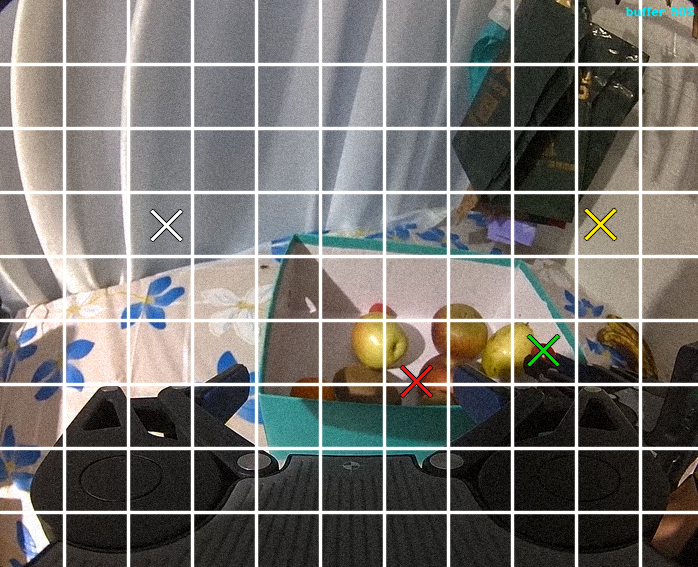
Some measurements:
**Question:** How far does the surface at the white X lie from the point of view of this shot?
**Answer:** 15.8 inches.

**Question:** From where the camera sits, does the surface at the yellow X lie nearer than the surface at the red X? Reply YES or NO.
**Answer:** NO.

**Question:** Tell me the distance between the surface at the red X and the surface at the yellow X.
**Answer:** 20.4 inches.

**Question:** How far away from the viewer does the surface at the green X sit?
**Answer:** 10.1 inches.

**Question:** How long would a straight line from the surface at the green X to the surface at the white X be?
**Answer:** 18.9 inches.

